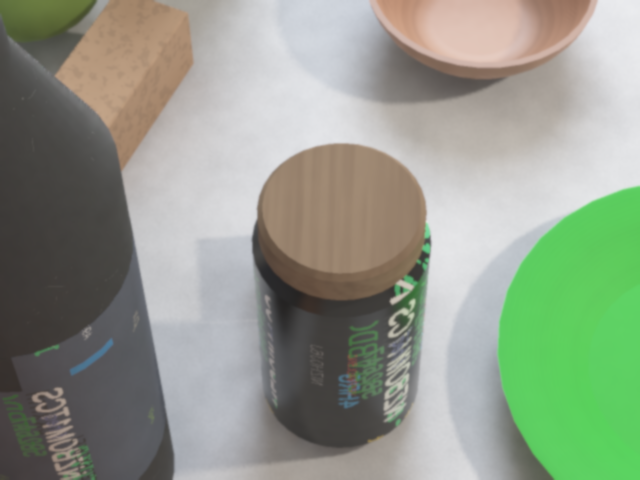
Operator: Let me know whether the jar near [341, 292] is farther from the camera than 70 centimetres.
Robot: no
Operator: The spot at pixel [534, 26] is less than 40 centimetres from camera, true?
Robot: no
Operator: Give the depth of the spot at pixel [575, 279] relative to the camera. Say it as you would aloud.
Robot: sixty-three centimetres
Operator: What's the camera's distance to the spot at pixel [23, 132]? Say it as you would aloud.
Robot: forty centimetres
Operator: Is the distance from the camera to the spot at pixel [634, 342] smaller than the distance from the camera to the spot at pixel [123, 326]?
Robot: no
